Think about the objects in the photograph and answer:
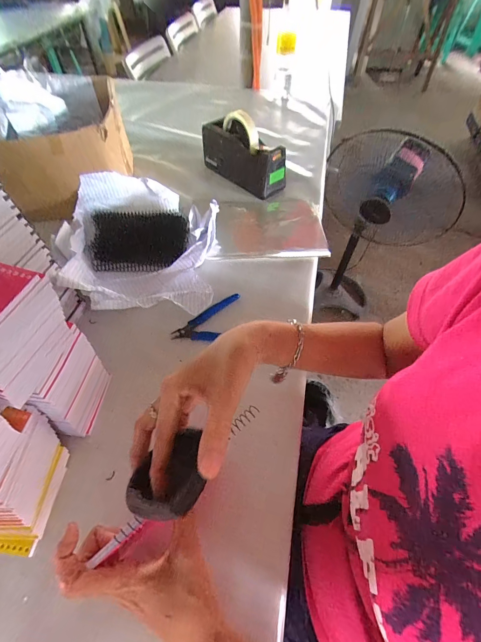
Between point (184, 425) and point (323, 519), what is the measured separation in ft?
0.702

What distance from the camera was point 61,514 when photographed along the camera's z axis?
31.5 centimetres

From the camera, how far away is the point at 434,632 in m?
0.180

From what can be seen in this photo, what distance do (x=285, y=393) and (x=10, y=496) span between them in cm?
30.4

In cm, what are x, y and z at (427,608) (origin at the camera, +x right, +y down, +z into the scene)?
(11.7, 18.0, 18.8)

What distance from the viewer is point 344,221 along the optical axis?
3.345 feet

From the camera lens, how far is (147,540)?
25.1cm

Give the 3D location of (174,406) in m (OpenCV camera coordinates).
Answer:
(-0.055, 0.071, 0.247)

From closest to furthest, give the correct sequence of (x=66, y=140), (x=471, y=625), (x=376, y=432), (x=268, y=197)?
1. (x=471, y=625)
2. (x=376, y=432)
3. (x=66, y=140)
4. (x=268, y=197)

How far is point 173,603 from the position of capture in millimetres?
233

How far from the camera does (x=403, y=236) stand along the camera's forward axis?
1029 millimetres

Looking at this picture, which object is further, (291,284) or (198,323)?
(291,284)

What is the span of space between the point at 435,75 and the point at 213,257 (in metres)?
2.429

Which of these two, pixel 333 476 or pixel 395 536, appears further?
pixel 333 476

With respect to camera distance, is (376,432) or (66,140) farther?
(66,140)

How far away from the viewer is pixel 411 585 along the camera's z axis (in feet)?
0.655

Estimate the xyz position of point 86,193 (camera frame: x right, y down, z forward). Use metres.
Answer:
(-0.273, -0.226, 0.530)

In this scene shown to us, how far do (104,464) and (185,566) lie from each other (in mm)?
164

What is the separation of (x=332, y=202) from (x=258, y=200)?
0.446m

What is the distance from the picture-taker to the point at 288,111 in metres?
0.955

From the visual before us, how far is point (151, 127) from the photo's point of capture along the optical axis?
80.0cm

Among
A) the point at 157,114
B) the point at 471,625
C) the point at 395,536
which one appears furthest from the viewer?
the point at 157,114

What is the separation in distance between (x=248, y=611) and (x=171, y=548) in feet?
0.303
